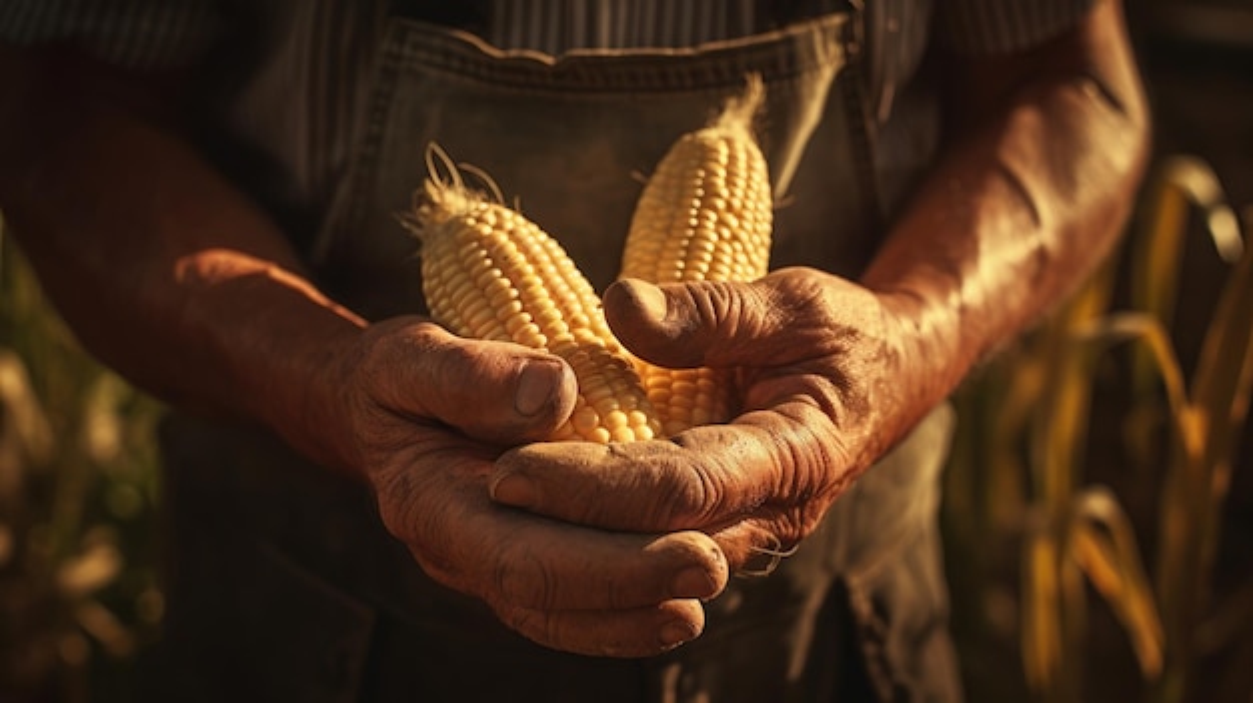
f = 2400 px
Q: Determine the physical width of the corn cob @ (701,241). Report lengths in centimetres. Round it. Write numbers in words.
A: Five centimetres
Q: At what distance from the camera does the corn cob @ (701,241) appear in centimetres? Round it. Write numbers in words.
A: Eighty-one centimetres
